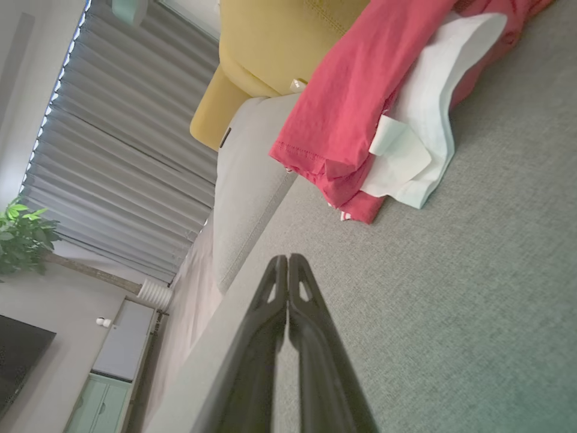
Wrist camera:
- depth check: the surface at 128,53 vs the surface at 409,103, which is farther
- The surface at 128,53
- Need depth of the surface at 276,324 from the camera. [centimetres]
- About 7.4 cm
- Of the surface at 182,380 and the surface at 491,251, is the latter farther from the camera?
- Nope
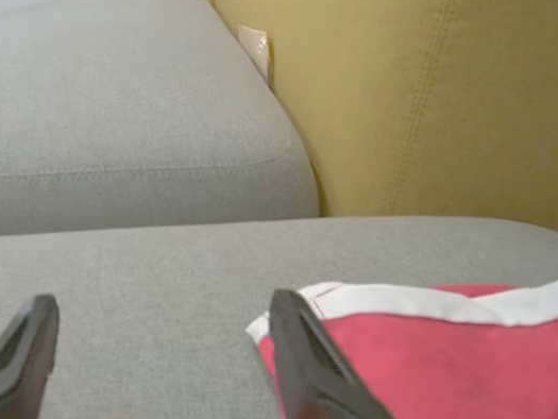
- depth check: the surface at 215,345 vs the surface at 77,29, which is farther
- The surface at 77,29
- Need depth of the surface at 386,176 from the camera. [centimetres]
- About 51.9 cm
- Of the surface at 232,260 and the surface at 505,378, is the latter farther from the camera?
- Nope
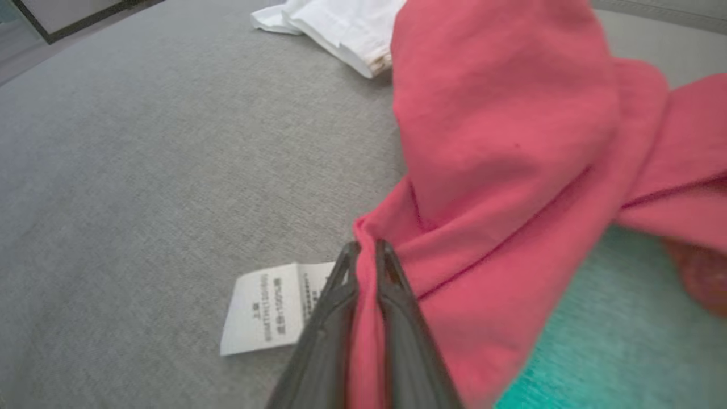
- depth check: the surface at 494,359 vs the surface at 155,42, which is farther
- The surface at 155,42
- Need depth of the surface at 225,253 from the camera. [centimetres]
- About 11.6 cm
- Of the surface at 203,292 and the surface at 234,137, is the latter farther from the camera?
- Yep
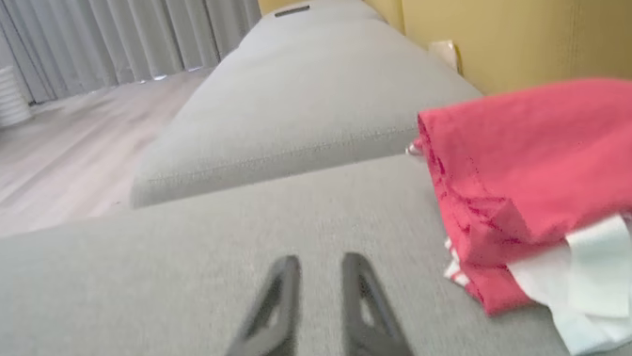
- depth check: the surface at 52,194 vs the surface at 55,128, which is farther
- The surface at 55,128
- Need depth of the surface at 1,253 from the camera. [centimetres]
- About 41.9 cm
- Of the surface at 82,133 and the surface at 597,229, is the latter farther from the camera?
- Nope
